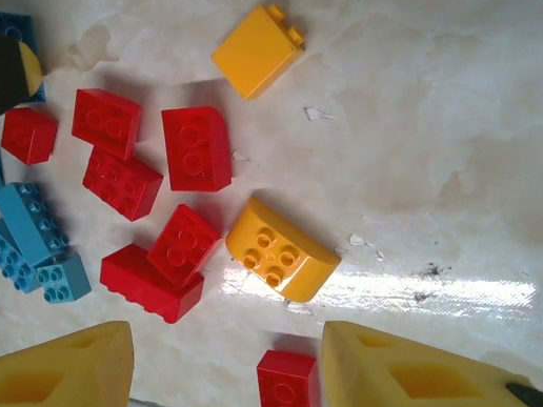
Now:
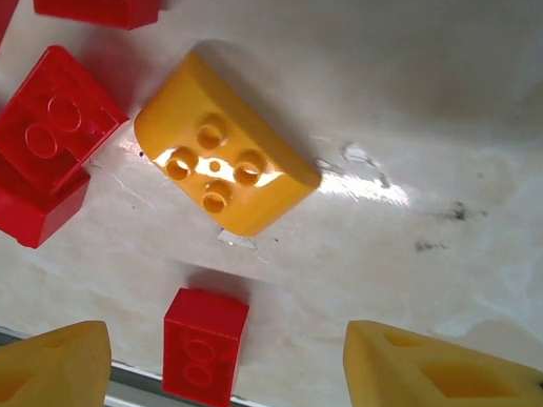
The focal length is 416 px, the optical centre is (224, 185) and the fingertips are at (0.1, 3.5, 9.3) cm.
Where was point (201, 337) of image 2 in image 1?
[283, 380]
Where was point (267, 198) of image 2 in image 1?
[306, 274]
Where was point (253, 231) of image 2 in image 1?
[305, 299]
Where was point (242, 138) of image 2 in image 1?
[281, 239]
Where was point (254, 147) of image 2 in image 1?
[289, 243]
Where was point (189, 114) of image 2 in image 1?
[252, 229]
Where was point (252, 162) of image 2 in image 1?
[289, 252]
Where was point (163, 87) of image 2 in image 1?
[238, 217]
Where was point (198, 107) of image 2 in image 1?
[256, 225]
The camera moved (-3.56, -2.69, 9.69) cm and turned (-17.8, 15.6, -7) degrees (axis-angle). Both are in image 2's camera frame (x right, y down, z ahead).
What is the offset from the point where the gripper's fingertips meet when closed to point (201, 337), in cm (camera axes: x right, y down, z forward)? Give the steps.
In image 1: (283, 380)
Lens distortion: small
Corrected for the turn = (283, 380) rotated by (17.8, -15.6, 7) degrees = (153, 237)
Shift in y = 237 - 337 = -100 px
Pixels from centre = 237 - 185 = 52 px
Depth = (focal length · move down - pixels from centre · move ahead) / shift = (416 · (-2.69) - 52 · 9.69) / (-100) = (-1119.04 - 503.88) / (-100) = -1622.92 / (-100) = 16.2 cm
Right of the camera = (x - centre x) · depth / focal length = (201 - 224) · 16.2 / 416 = -0.9 cm
Down from the camera = (y - centre y) · depth / focal length = (337 - 185) · 16.2 / 416 = 5.9 cm
Offset = (right, down, depth) - fingertips = (-0.9, 5.9, 16.2) - (0.1, 3.5, 9.3) = (-1.0, 2.4, 6.9) cm
Between the fingers? no
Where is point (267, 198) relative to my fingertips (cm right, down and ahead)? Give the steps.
In image 1: (306, 274)
Lens distortion: small
Corrected for the turn = (306, 274) rotated by (17.8, -15.6, 7) degrees = (187, 145)
Shift in x = 187 - 267 = -80 px
Pixels from centre = 187 - 224 = -37 px
Depth = (focal length · move right - pixels from centre · move ahead) / shift = (416 · (-3.56) - (-37) · 9.69) / (-80) = (-1480.96 - (-358.53)) / (-80) = -1122.43 / (-80) = 14.0 cm
Right of the camera = (x - centre x) · depth / focal length = (267 - 224) · 14.0 / 416 = 1.4 cm
Down from the camera = (y - centre y) · depth / focal length = (198 - 185) · 14.0 / 416 = 0.4 cm
Offset = (right, down, depth) - fingertips = (1.4, 0.4, 14.0) - (0.1, 3.5, 9.3) = (1.3, -3.1, 4.7) cm
Between the fingers? no
